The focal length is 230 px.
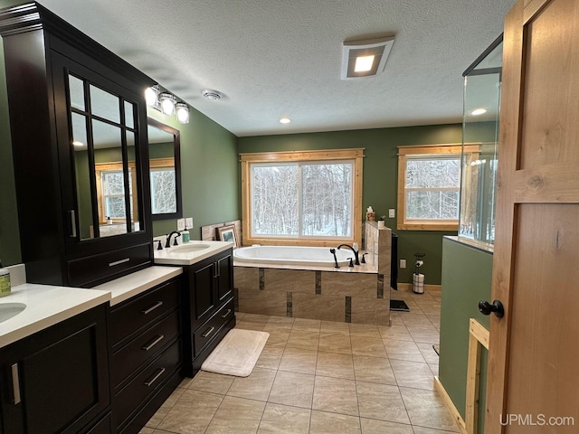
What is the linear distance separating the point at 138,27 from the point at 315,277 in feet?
8.40

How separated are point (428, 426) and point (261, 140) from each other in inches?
151

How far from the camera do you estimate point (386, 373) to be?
184 cm

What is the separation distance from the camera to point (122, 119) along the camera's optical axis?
1587mm

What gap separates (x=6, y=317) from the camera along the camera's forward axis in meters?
1.04

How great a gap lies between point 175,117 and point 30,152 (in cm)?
154

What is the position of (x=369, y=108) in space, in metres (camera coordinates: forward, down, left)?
(2.87, -1.32, -0.98)

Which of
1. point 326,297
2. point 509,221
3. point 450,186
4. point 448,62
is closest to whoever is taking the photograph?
point 509,221

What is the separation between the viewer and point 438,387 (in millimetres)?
1663

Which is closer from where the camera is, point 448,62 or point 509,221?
point 509,221

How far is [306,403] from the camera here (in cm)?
157

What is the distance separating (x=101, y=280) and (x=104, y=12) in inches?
62.6

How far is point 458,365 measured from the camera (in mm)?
1448

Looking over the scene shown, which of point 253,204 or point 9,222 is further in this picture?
point 253,204

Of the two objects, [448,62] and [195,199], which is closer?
[448,62]

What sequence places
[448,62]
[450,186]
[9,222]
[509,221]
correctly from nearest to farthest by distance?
[509,221] < [9,222] < [448,62] < [450,186]

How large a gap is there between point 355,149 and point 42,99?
11.2ft

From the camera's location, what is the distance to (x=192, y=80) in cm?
215

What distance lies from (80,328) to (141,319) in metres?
0.41

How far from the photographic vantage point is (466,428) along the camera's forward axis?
1301 mm

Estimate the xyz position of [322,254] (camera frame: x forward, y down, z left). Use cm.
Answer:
(370, 59, -52)

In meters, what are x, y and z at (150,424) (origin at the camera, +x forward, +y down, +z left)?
(1.42, 1.26, 0.84)

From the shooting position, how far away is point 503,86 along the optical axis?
0.88m
